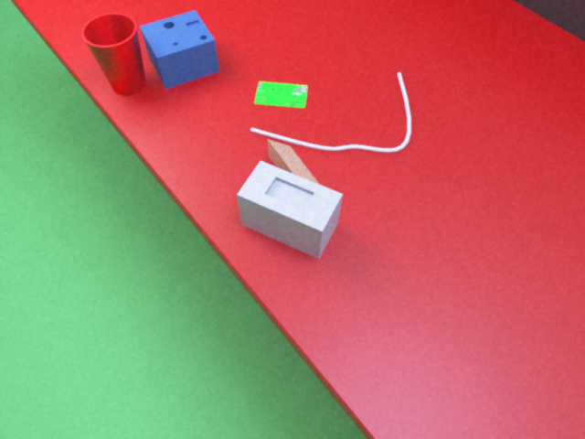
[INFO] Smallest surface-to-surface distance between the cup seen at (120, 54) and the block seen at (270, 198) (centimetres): 29 centimeters
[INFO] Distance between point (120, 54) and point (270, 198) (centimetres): 35 centimeters
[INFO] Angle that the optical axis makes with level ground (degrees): 58°
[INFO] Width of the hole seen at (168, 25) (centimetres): 2 centimeters
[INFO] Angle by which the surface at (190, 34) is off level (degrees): 0°
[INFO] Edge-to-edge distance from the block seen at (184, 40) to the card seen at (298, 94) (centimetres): 8 centimeters
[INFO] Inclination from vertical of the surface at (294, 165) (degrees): 46°
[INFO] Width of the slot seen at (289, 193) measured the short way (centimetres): 3 centimeters
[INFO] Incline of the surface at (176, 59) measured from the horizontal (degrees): 90°
